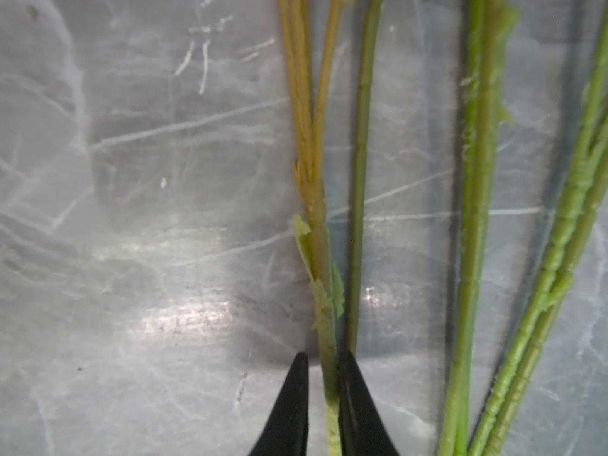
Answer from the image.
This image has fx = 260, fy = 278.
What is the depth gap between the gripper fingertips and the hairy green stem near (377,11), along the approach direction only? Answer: approximately 27 mm
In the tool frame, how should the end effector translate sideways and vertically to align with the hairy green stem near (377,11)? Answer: right 16 mm, up 103 mm
